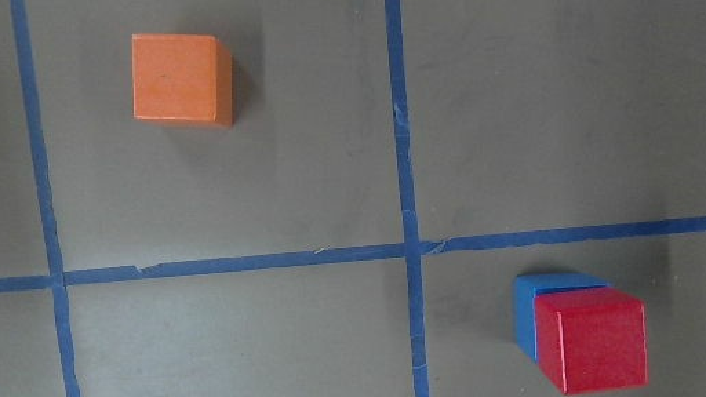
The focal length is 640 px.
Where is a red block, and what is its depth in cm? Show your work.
Location: (590, 328)
Edge pixels: (538, 344), (645, 336)
Apparent size = sqrt((645 - 538)**2 + (344 - 336)**2) = 107 px
Real size ~ 5.9 cm
Distance = focal length * real size / apparent size = 640 * 5.9 / 107 = 35.3 cm
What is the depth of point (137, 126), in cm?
42.7
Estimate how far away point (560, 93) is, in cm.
42.6
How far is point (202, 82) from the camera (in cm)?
37.5
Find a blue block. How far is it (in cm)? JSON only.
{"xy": [530, 287], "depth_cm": 40.7}
